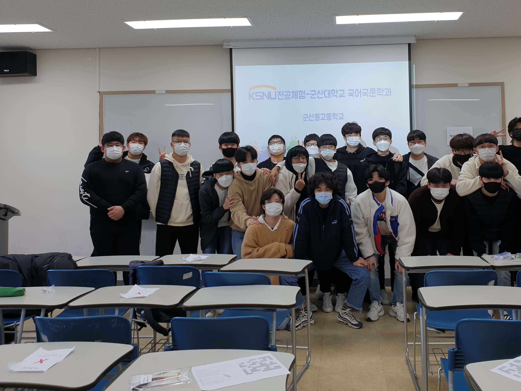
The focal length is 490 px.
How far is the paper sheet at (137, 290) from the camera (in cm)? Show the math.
Edges: (120, 293), (155, 291)
Actual size: about 20.8 cm
Size in the image = sqrt((155 - 120)^2 + (293 - 291)^2) = 35 px
Distance from the camera = focal length * actual size / size in the image = 490 * 20.8 / 35 = 291.2 cm
